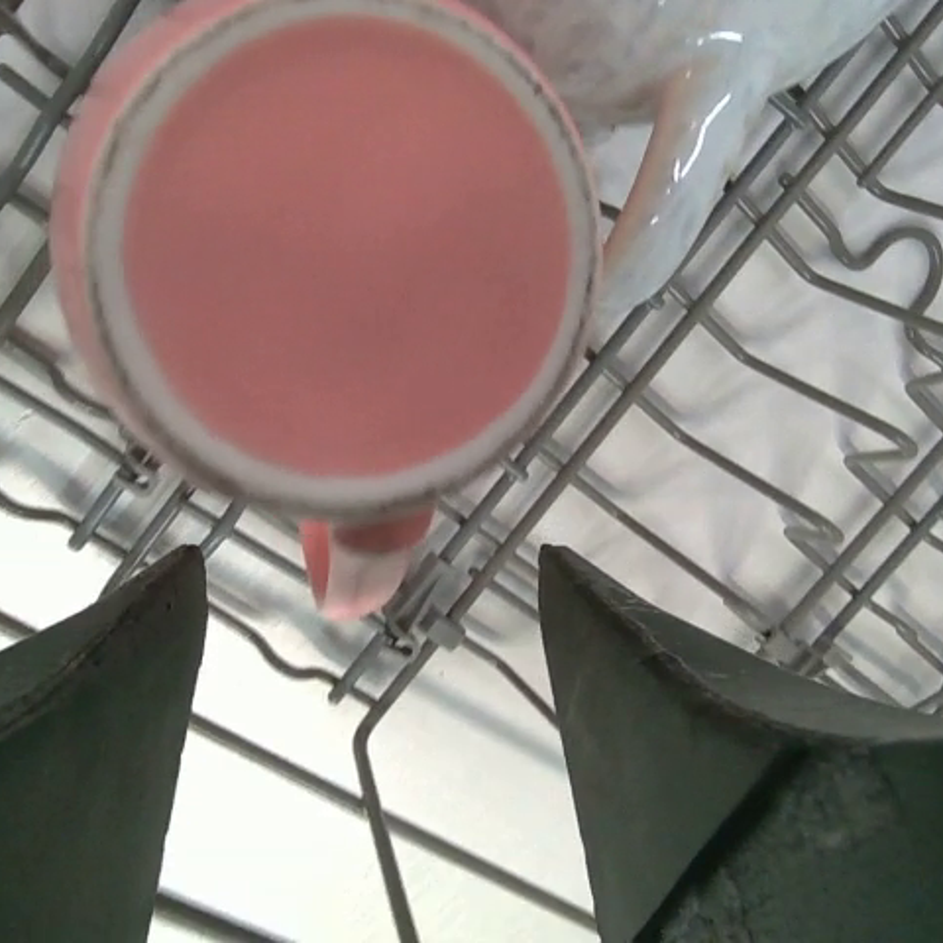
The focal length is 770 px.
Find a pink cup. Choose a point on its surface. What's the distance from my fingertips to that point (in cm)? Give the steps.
Where the fingertips would meet: pixel (369, 568), depth ≈ 14.9 cm
Pink cup: pixel (325, 207), depth ≈ 8.8 cm
Forward = object depth − fingertip depth = 8.8 − 14.9 = -6.1 cm
Right of the fingertips ≈ -0.4 cm
Down from the fingertips ≈ -4.9 cm
Distance = √(forward² + right² + down²) = √((-6.1)² + (-0.4)² + (-4.9)²) = 7.8 cm
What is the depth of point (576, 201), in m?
0.092
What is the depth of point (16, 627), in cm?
20.2
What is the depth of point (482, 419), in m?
0.095
